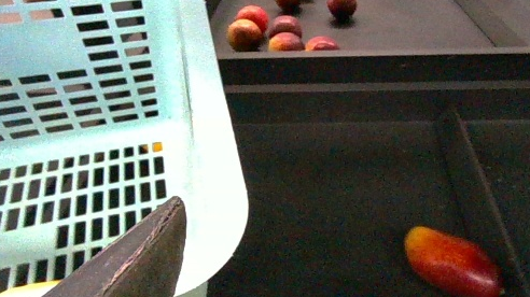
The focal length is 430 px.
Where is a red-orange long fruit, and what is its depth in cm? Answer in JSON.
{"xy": [451, 263], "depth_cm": 48.5}
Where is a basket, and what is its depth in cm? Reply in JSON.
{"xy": [91, 126], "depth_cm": 42.5}
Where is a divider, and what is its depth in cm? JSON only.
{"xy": [472, 188], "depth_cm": 58.1}
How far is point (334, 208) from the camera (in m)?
0.603
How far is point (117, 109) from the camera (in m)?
0.418
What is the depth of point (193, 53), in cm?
26.5
